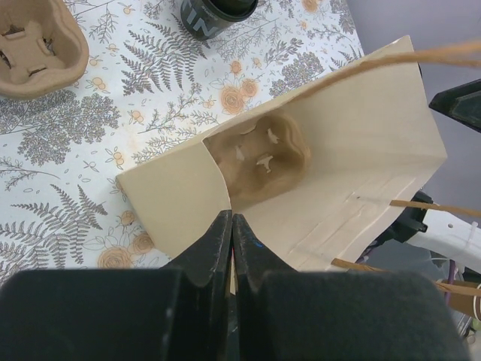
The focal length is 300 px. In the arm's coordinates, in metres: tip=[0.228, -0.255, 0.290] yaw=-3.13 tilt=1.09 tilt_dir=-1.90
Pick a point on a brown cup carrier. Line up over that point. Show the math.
Brown cup carrier: pixel (43, 48)
Where the gripper would land: (121, 216)
Gap right in the image ≈ -0.097 m
Gap up in the image ≈ 0.182 m
Image right, in the arm's axes = (cos(yaw), sin(yaw)) = (cos(-3.13), sin(-3.13)) = (-1.000, -0.012)
Image up, in the arm's axes = (-sin(yaw), cos(yaw)) = (0.012, -1.000)
Move = gap right * image right + gap up * image up = -0.097 * (-1.000, -0.012) + 0.182 * (0.012, -1.000) = (0.099, -0.181) m
New position = tip + move = (0.228, -0.255) + (0.099, -0.181) = (0.327, -0.436) m
Distance to move = sqrt(0.099^2 + (-0.181)^2) = 0.206 m
Lined up before moving (within 0.02 m)? 0.206 >= 0.02, so no
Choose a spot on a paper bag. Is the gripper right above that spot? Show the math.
Paper bag: pixel (351, 147)
Where the gripper would land: (121, 216)
Gap right in the image ≈ 0.174 m
Gap up in the image ≈ 0.071 m
Image right, in the arm's axes = (cos(yaw), sin(yaw)) = (cos(-3.13), sin(-3.13)) = (-1.000, -0.012)
Image up, in the arm's axes = (-sin(yaw), cos(yaw)) = (0.012, -1.000)
Move = gap right * image right + gap up * image up = 0.174 * (-1.000, -0.012) + 0.071 * (0.012, -1.000) = (-0.173, -0.073) m
New position = tip + move = (0.228, -0.255) + (-0.173, -0.073) = (0.055, -0.328) m
Distance to move = sqrt((-0.173)^2 + (-0.073)^2) = 0.188 m
Lined up (within 0.02 m)? 0.188 >= 0.02, so no
